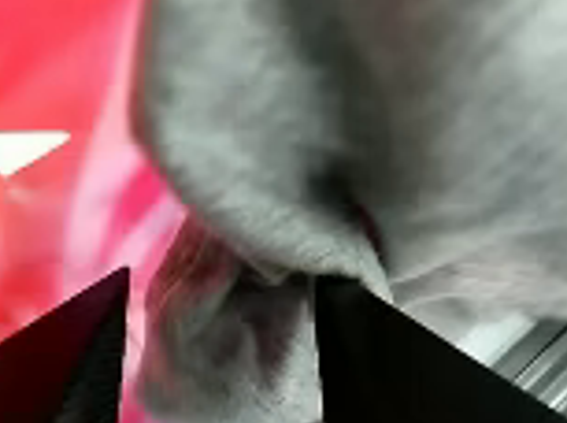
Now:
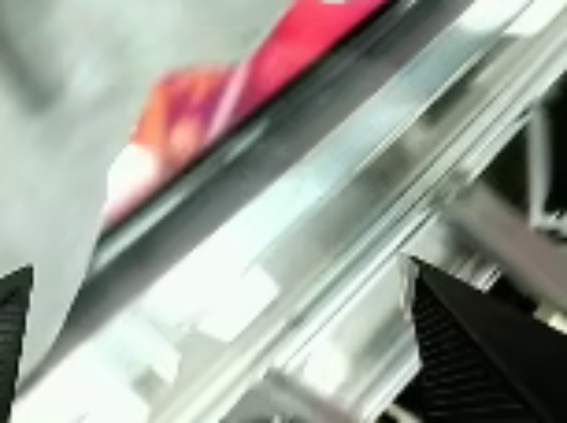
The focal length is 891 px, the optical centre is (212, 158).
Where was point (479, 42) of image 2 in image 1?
out of view
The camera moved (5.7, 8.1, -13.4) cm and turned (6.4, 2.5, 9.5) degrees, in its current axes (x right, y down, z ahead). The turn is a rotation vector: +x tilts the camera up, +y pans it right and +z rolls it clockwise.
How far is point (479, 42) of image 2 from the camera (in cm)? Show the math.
In image 1: out of view, so can't triangulate
Depth ≈ 57.5 cm
